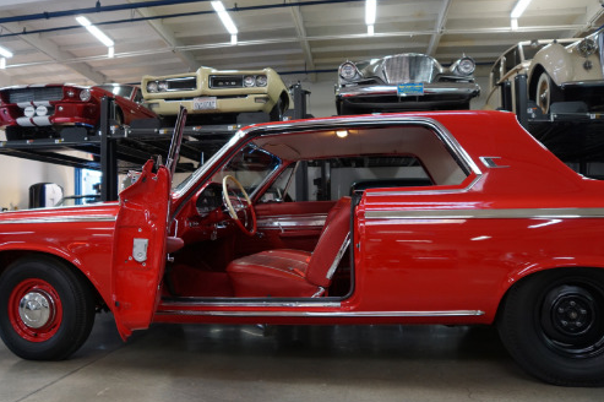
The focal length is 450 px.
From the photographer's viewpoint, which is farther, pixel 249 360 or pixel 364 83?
pixel 364 83

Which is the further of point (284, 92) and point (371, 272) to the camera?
point (284, 92)

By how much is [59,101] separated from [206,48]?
6535mm

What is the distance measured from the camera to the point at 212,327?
11.9 ft

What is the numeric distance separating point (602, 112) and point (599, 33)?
846 millimetres

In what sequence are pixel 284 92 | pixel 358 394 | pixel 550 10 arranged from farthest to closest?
1. pixel 550 10
2. pixel 284 92
3. pixel 358 394

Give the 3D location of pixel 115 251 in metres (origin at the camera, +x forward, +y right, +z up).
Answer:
(2.36, -1.00, -0.27)

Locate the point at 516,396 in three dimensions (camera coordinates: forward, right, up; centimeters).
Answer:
(230, 106, -97)

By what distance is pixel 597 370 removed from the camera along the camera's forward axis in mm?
2363

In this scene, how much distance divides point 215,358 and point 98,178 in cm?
1566

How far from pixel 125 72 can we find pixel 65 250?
1190cm

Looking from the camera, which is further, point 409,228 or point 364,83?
point 364,83

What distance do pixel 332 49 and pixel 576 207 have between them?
32.9 feet

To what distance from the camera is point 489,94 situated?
25.5 ft

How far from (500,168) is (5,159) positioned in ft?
46.4

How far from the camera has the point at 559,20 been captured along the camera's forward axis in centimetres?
1051

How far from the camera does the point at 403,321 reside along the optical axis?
246cm

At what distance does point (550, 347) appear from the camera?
2.40m

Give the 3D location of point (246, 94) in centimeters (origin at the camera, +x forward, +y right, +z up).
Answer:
(545, -68, 129)

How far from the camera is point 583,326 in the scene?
2.40 meters

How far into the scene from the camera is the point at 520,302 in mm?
2374

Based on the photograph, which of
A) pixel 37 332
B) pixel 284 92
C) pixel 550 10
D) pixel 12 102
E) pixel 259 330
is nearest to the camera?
pixel 37 332

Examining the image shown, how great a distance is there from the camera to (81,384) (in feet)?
7.86
